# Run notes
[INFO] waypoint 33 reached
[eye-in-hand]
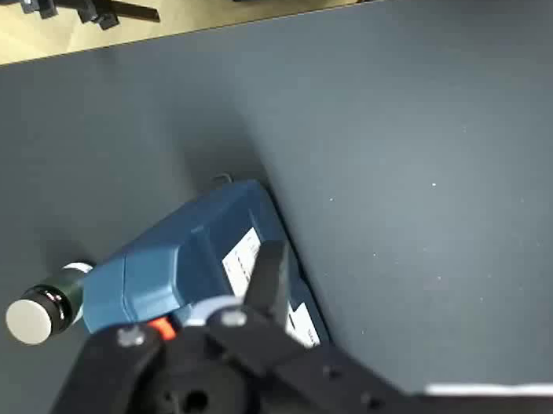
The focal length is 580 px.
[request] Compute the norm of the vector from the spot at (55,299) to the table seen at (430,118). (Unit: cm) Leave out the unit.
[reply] 48.2
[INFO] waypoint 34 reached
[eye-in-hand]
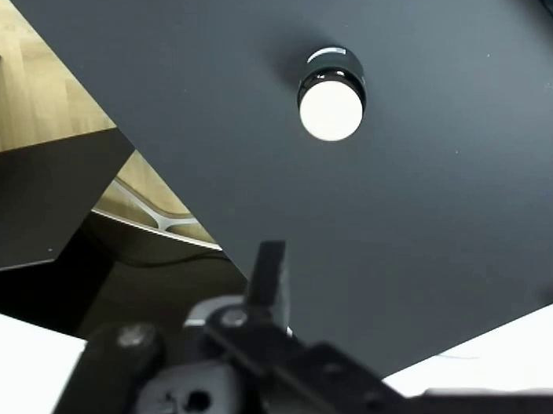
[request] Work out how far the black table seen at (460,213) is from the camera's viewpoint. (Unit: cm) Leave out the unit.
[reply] 66.6
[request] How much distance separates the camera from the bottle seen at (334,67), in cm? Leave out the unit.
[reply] 51.8
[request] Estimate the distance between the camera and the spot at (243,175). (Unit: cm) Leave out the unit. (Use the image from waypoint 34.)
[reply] 67.3
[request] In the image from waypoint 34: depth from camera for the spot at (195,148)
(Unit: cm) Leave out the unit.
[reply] 66.2
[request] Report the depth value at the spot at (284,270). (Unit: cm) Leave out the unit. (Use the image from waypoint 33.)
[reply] 14.0
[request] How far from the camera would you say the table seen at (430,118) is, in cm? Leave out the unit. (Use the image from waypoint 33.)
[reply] 63.3
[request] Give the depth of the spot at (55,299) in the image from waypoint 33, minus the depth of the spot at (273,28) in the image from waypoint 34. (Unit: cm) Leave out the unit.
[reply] 12.0
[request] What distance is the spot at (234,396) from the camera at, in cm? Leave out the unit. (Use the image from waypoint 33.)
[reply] 11.7
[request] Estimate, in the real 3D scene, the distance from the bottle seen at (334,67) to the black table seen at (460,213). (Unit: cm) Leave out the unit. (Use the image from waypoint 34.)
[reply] 25.9
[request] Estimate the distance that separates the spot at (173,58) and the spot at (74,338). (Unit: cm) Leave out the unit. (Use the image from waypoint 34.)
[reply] 92.4
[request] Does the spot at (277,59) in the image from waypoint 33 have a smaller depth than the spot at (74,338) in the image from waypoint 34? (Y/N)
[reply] Y
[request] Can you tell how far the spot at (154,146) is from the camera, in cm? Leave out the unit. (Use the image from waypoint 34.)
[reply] 66.6
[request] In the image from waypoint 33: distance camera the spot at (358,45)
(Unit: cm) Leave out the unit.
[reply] 63.0
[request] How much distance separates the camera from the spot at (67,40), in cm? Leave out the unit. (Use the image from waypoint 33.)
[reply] 162.4
